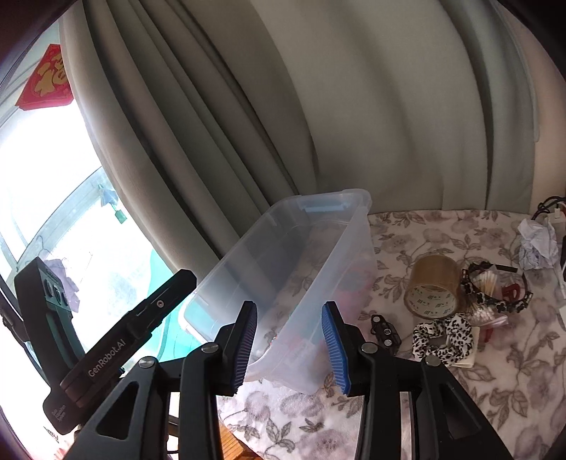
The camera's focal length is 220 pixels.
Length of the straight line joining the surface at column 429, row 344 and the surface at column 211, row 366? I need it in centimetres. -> 27.5
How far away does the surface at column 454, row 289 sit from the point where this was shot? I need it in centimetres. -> 21.2
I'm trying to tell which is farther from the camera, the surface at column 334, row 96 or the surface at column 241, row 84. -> surface at column 241, row 84
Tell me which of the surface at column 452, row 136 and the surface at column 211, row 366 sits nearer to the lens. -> surface at column 211, row 366
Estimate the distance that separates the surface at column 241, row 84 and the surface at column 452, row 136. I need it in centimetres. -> 43.6
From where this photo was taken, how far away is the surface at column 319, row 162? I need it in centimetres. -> 47.1
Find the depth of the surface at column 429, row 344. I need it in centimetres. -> 22.0
